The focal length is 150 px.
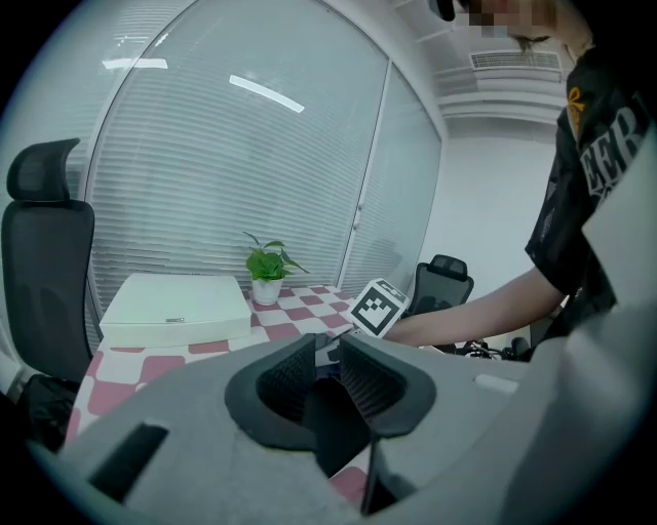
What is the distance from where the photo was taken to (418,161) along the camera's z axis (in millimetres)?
1067

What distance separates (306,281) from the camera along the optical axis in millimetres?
729

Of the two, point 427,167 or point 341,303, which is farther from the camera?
point 427,167

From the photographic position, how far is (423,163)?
113.1 centimetres

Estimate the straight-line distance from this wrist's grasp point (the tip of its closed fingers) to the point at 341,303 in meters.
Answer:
0.525

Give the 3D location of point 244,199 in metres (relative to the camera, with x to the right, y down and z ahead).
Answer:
(-0.286, -0.210, 0.473)

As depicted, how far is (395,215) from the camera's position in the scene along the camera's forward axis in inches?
41.12

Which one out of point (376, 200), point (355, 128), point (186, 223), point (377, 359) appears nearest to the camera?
point (377, 359)

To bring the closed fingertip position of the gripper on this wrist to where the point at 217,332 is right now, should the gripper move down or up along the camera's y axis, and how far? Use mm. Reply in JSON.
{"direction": "down", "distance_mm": 99}

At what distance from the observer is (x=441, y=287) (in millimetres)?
1159

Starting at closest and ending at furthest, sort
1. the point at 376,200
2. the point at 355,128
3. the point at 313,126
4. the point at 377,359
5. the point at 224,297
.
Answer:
1. the point at 377,359
2. the point at 224,297
3. the point at 313,126
4. the point at 355,128
5. the point at 376,200

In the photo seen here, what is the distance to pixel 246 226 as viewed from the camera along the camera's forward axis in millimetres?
505

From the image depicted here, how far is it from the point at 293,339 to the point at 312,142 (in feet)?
2.311

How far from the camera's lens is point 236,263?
1.694 ft

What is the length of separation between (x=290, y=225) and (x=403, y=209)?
36.05 inches

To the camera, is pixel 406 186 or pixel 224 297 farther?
pixel 406 186

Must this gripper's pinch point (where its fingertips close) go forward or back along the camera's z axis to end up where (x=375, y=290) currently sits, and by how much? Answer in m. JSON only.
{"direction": "forward", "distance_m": 0.109}

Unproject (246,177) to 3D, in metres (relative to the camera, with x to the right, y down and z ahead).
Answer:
(-0.277, -0.281, 0.454)

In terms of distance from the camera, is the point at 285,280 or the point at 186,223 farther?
the point at 285,280

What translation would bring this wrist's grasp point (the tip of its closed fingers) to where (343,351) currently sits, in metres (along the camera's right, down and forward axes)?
(0.003, 0.011, -0.009)

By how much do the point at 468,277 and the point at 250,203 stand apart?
1.606 m

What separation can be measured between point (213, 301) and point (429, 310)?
4.838 feet

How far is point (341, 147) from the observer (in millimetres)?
628

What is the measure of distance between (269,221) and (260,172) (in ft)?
0.594

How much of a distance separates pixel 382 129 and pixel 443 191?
1.114 metres

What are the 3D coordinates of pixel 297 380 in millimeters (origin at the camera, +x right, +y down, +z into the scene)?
(-20, 76, 82)

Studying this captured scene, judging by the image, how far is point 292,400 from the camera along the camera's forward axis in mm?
74
